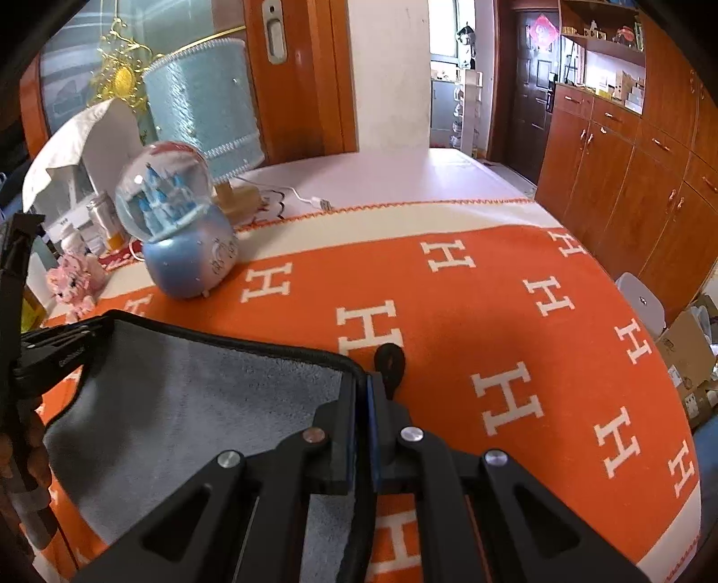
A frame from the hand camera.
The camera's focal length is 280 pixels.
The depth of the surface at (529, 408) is 14.9 centimetres.
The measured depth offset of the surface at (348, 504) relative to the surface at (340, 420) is 2.4 centimetres.
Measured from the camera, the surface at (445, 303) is 21.4 centimetres away.
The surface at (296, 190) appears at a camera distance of 38.1 centimetres.
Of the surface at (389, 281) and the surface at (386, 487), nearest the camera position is the surface at (386, 487).
